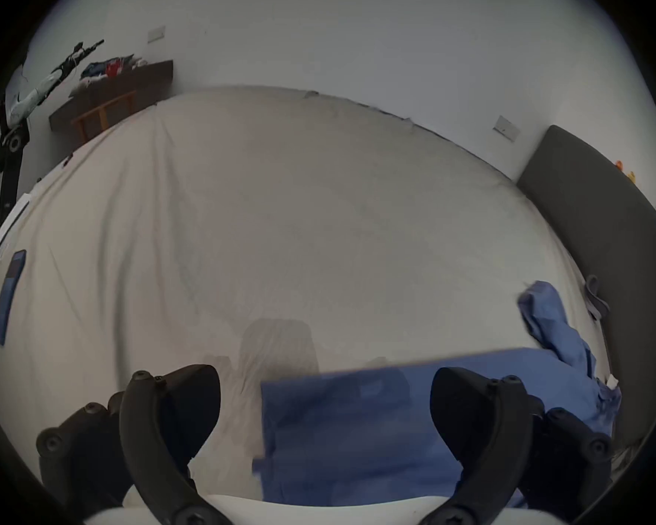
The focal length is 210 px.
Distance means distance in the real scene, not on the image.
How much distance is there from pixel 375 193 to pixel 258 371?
0.876ft

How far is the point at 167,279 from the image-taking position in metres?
0.15

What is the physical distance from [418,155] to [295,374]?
0.57m

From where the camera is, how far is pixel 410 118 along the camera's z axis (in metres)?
0.88

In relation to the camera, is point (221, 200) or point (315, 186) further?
point (315, 186)

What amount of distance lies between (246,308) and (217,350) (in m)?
0.04

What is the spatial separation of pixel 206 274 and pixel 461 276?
10.68 inches

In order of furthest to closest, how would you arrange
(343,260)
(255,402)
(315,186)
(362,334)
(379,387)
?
(315,186) > (343,260) > (362,334) > (379,387) > (255,402)

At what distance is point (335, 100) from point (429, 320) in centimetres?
96.7

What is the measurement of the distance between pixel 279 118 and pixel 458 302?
54.4cm

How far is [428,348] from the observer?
6.24 inches

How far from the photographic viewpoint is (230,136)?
0.33m

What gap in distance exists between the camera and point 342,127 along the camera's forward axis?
0.48m

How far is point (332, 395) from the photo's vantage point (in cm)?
12.4

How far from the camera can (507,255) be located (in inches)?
11.58

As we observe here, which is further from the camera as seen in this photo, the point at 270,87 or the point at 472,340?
the point at 270,87

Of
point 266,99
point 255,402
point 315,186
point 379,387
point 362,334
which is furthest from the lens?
point 266,99

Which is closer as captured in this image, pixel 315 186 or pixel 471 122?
pixel 315 186

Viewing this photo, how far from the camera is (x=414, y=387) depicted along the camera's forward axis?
0.442 ft

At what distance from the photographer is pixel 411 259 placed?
22.2cm

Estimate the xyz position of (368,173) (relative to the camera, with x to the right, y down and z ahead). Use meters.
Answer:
(0.068, -0.149, 0.330)

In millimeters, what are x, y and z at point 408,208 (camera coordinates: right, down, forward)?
(117, -80, 289)

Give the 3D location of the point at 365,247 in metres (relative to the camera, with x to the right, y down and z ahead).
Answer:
(0.039, -0.016, 0.217)
